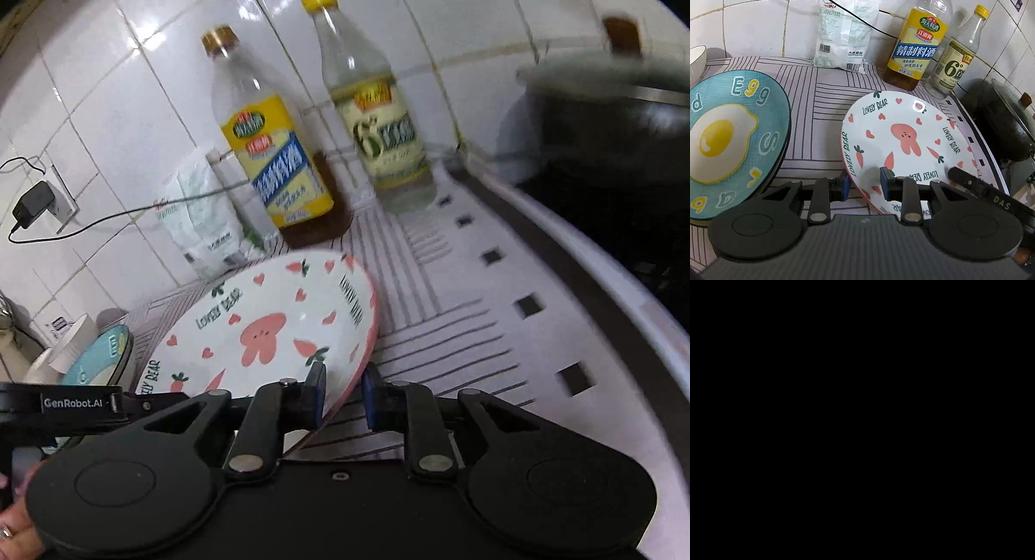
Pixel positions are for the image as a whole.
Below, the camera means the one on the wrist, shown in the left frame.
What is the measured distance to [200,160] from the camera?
1.071ft

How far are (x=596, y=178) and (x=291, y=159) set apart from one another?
26.3cm

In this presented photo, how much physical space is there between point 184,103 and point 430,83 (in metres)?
0.293

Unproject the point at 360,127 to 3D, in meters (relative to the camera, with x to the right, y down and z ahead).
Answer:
(0.019, -0.156, 0.262)

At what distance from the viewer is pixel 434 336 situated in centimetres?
18.2

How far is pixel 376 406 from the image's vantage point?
3.86 inches

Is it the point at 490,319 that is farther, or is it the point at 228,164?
the point at 228,164

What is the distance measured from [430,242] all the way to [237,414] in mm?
213

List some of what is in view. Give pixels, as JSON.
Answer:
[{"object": "dark wok", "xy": [604, 129]}]

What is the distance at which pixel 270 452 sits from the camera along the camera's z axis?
6.2cm

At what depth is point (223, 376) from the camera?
0.698 feet

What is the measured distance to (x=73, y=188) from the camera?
0.342 metres

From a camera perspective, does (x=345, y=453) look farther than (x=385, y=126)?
No

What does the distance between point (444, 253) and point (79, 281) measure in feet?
1.913

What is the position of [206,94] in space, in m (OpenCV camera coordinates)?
(-0.156, -0.242, 0.301)

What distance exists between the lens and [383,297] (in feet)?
0.754

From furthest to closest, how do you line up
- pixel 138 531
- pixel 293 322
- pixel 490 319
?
1. pixel 293 322
2. pixel 490 319
3. pixel 138 531

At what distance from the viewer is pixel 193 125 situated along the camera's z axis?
322mm
